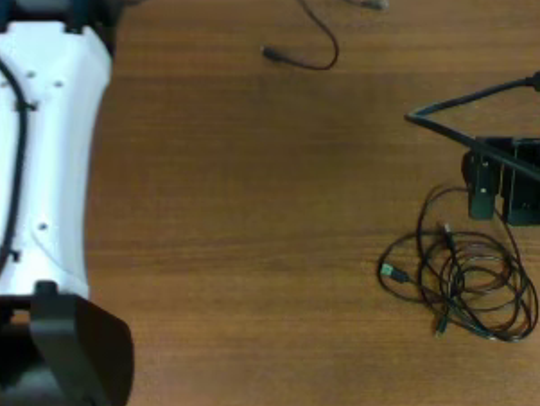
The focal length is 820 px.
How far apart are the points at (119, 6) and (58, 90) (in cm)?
9.1
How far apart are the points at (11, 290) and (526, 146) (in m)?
0.37
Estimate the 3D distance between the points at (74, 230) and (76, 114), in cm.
7.5
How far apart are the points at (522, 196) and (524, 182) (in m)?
0.01
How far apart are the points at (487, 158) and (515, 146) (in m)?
0.03
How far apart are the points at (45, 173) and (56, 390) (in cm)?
13.8
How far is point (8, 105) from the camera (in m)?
0.51
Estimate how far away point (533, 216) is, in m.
0.63
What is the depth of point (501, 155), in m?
0.64
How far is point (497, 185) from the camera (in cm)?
64.1
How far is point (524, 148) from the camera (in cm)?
61.7
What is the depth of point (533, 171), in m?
0.62
